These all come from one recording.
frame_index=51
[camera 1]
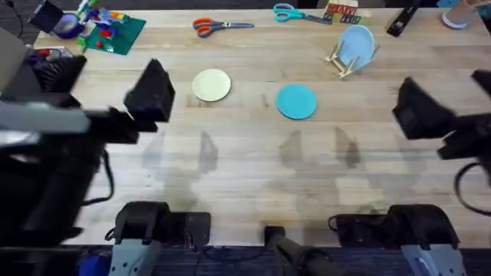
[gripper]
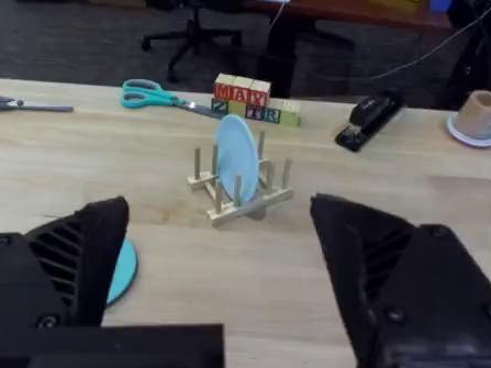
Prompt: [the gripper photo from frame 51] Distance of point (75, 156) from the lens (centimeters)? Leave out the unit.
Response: 59.2

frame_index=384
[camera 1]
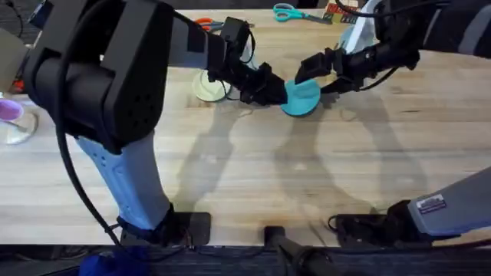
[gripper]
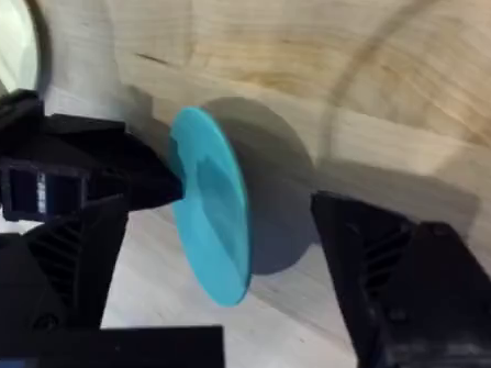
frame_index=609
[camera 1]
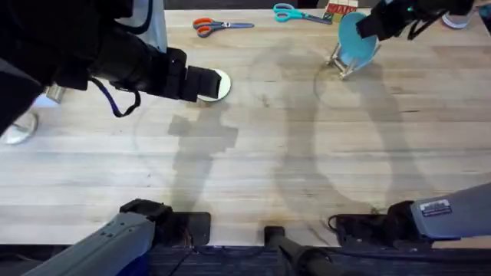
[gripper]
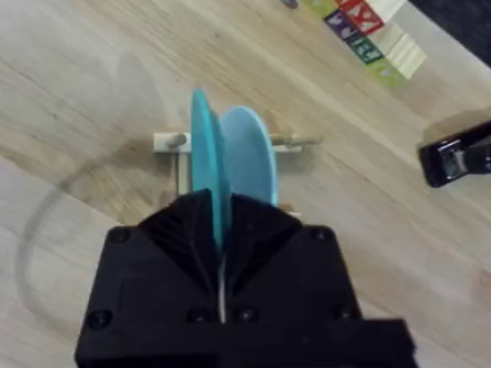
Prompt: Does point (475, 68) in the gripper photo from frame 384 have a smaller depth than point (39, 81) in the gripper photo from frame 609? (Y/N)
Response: Y

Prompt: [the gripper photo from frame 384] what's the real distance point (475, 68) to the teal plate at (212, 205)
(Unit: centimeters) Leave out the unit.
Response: 14.0

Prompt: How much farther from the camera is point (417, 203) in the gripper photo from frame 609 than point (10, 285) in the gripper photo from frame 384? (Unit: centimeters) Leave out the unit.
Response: 28.8

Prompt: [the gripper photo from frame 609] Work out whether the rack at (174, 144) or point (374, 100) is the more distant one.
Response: point (374, 100)

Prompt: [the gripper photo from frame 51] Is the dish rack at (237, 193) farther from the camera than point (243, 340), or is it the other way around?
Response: dish rack at (237, 193)

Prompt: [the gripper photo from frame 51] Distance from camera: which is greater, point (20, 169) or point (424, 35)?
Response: point (424, 35)

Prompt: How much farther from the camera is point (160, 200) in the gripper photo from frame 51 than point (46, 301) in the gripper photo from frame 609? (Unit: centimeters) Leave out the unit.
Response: 24.0

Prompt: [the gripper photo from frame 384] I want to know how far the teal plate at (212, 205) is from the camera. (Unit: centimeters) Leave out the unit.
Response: 22.9

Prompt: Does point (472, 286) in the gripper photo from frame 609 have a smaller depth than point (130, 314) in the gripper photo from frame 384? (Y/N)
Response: N

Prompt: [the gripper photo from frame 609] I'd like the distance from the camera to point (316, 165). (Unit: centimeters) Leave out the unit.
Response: 37.2

